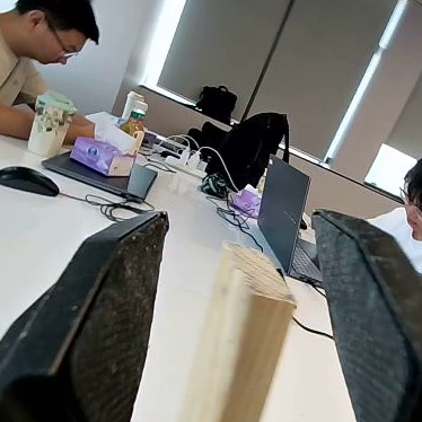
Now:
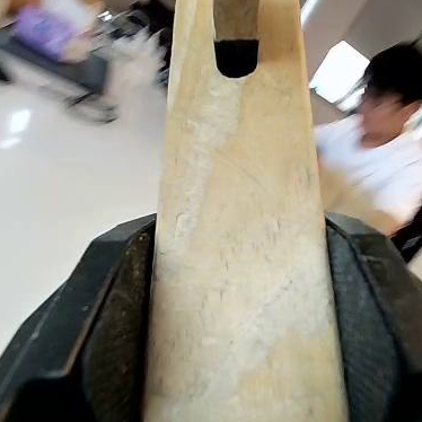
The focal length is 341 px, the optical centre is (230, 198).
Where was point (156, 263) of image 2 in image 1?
moved
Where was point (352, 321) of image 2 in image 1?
on the gripper
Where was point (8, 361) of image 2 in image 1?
on the gripper
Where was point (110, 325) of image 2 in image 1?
on the gripper
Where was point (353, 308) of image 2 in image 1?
on the gripper
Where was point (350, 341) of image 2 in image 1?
on the gripper
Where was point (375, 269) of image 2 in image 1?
on the gripper
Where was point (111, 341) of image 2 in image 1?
on the gripper
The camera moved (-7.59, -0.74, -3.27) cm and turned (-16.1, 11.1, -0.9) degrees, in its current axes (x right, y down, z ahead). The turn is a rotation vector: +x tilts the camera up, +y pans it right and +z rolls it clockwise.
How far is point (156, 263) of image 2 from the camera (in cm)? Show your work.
Match in image 1: it moved, so can't triangulate
Depth ≈ 8.1 cm
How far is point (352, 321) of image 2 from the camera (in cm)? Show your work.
Match in image 1: it moves with the camera, so can't triangulate
Depth ≈ 6.7 cm
